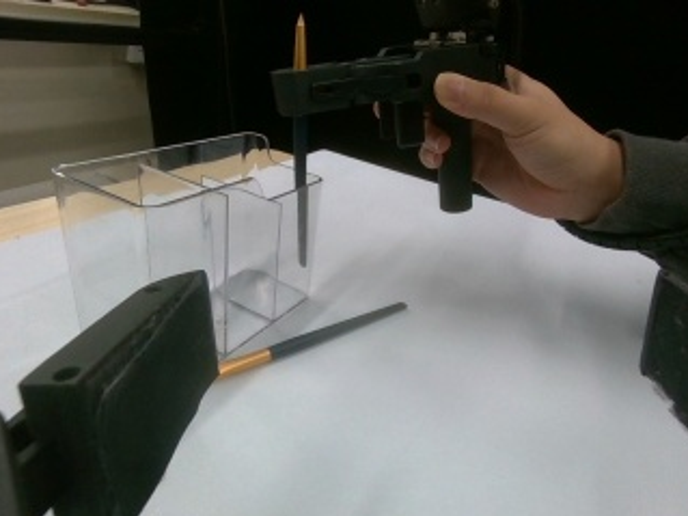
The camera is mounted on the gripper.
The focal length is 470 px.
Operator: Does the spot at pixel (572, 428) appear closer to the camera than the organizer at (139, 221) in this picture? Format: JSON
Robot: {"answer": false}
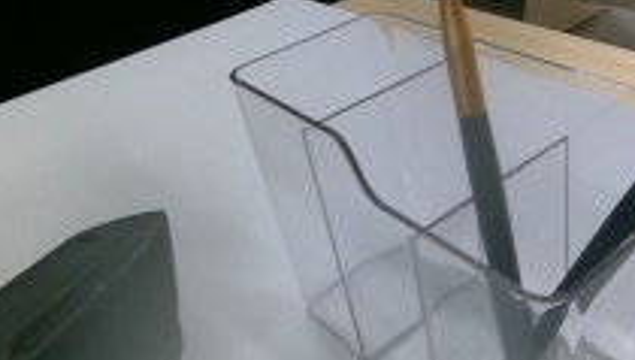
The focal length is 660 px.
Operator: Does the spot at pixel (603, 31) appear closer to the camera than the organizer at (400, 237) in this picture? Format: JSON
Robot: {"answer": false}
